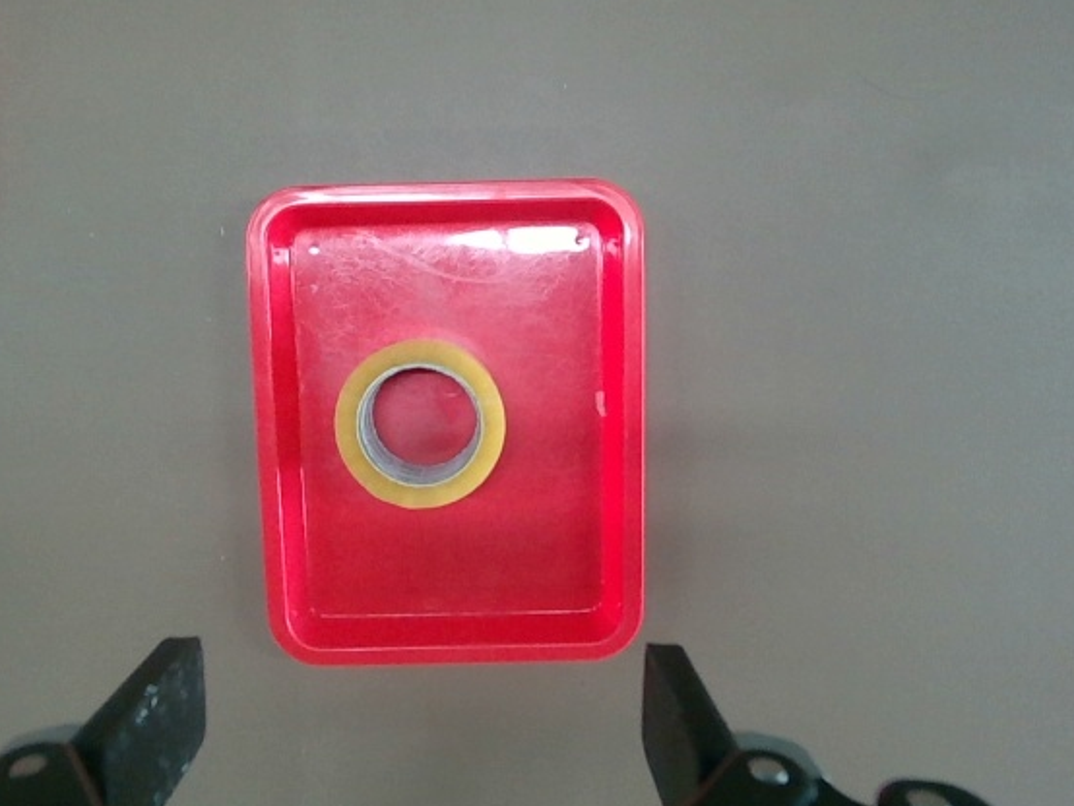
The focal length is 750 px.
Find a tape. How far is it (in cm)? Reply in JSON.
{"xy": [404, 483], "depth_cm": 49.7}
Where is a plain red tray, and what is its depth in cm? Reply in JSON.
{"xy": [520, 274], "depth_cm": 53.1}
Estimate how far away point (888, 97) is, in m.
0.517
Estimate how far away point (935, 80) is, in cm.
51.5
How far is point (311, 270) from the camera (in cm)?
53.2
